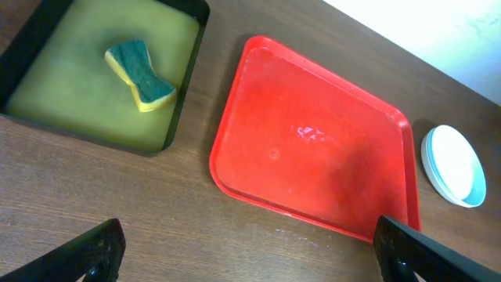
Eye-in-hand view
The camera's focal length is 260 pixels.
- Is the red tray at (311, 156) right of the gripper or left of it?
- right
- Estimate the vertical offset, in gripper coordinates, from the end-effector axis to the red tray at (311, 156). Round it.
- 6 inches down
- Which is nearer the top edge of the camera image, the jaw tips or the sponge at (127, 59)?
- the sponge at (127, 59)
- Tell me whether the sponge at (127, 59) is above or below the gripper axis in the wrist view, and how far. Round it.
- 1 inch up
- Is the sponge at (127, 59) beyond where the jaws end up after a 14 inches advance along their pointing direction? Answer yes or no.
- no
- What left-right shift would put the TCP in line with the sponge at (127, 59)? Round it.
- 6 inches to the left
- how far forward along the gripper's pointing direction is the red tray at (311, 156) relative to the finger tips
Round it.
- 12 inches
